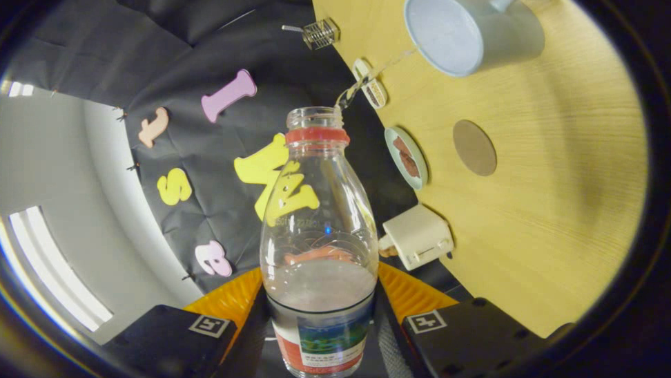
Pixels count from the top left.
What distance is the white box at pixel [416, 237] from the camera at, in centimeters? 56.4 centimetres
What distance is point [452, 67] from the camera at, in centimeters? 11.7 centimetres
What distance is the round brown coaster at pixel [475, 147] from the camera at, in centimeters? 27.1 centimetres
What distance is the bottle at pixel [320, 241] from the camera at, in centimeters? 9.4 centimetres
